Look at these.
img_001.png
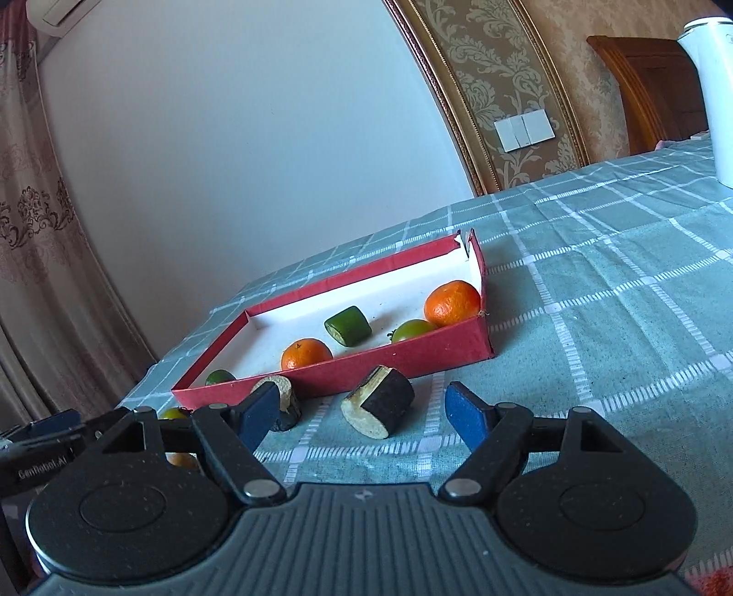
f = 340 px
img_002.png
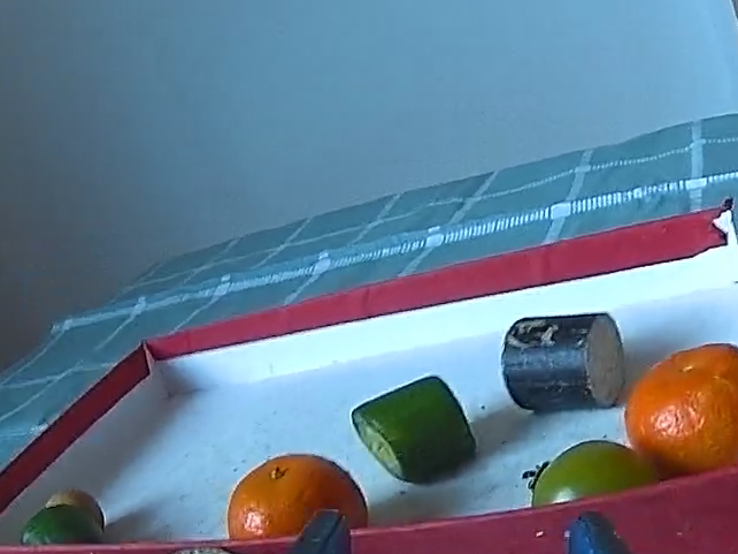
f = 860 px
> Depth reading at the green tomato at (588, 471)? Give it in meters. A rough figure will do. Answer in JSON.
{"result_m": 0.22}
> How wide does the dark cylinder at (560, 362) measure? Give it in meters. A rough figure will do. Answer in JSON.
{"result_m": 0.04}
